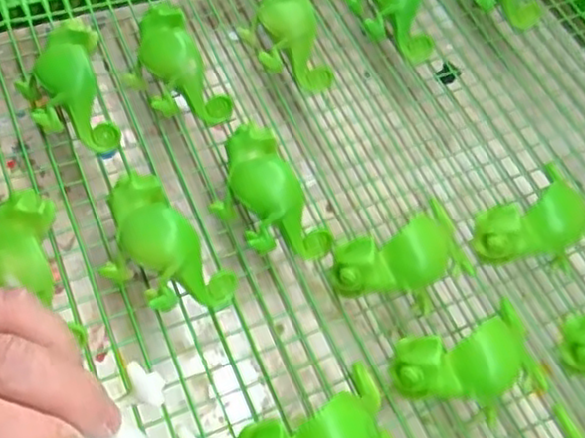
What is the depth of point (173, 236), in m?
0.39
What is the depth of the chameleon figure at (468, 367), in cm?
39.7
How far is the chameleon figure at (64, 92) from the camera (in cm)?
46.4
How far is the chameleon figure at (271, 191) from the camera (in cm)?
44.5
